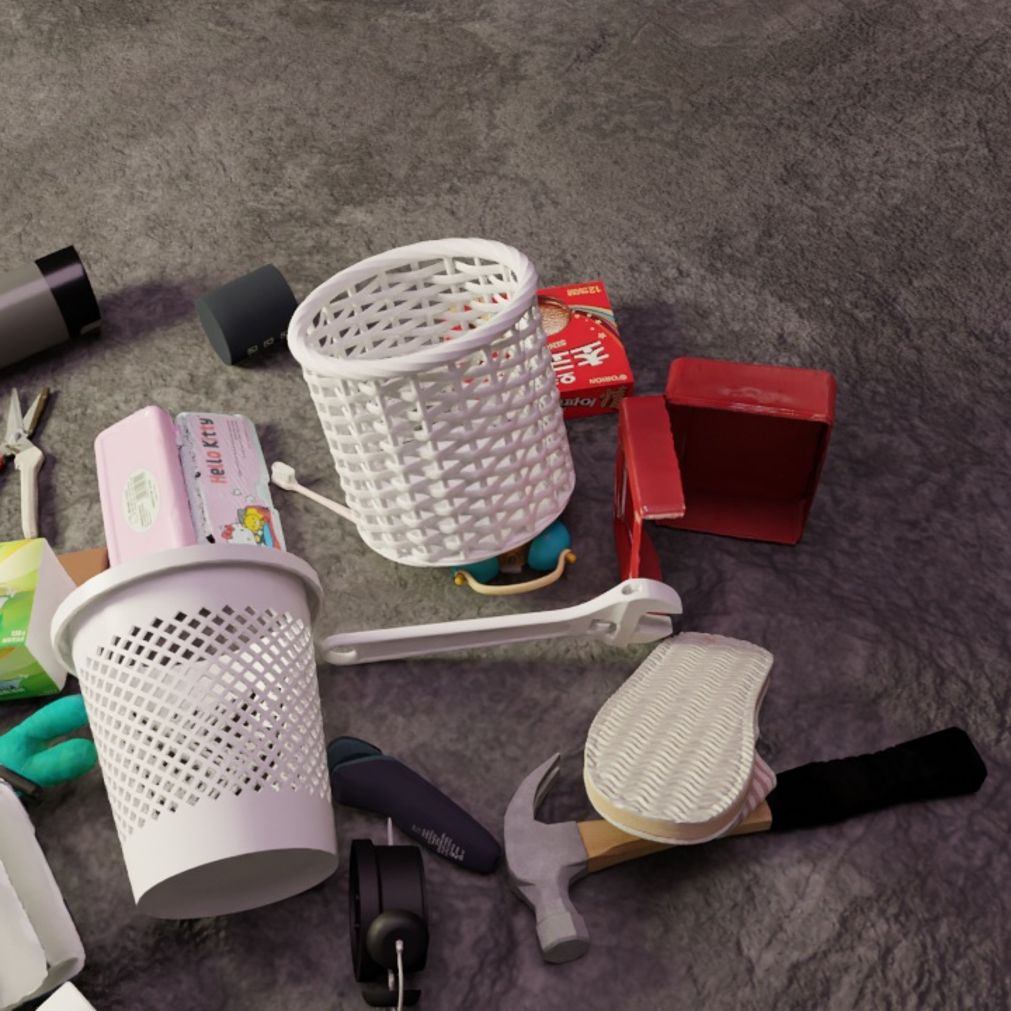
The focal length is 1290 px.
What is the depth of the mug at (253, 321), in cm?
123.4
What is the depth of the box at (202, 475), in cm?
109.0
